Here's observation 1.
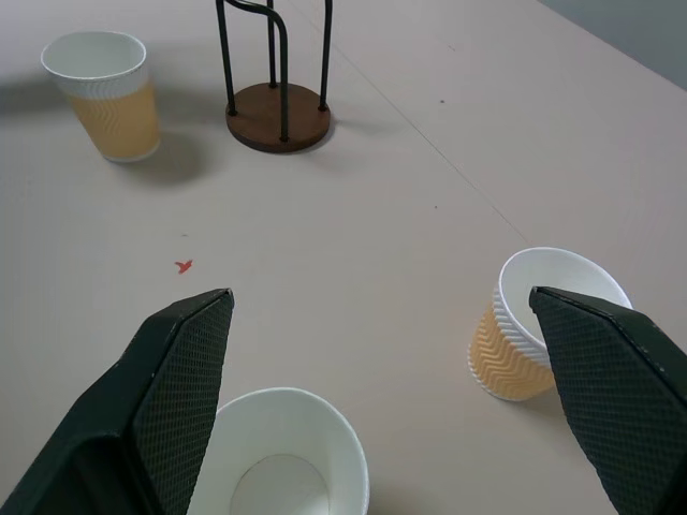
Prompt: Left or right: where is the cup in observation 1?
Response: Left.

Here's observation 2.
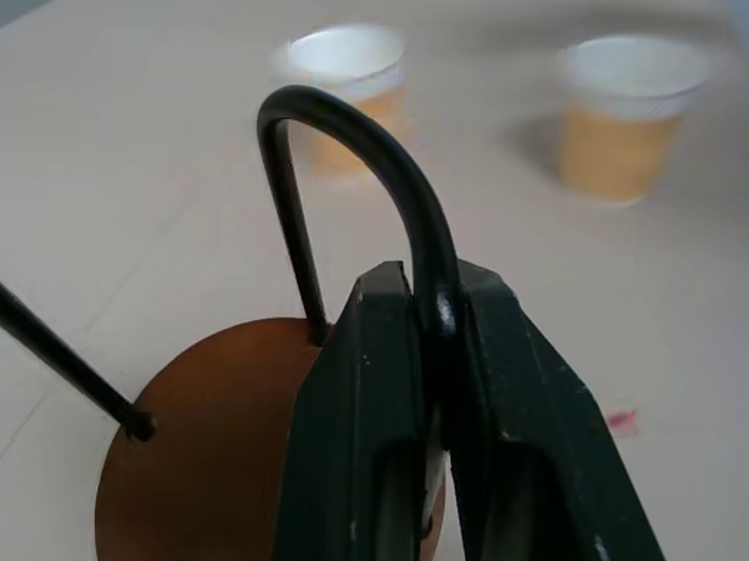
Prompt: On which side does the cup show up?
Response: Right.

